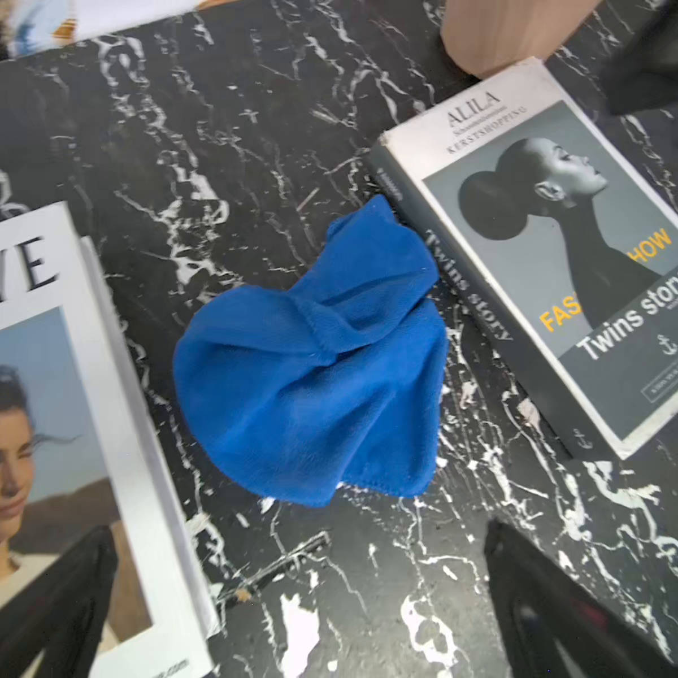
Q1. Which side of the fingers is the blue cloth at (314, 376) on, and how far over?
A1. 0.4 centimeters to the right

Q2. What's the approach-axis offset to the blue cloth from the fingertips?
(A) 7.8 centimeters
(B) 14.2 centimeters
A2. (B) 14.2 centimeters

